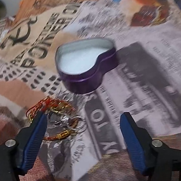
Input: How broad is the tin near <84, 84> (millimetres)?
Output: 94 millimetres
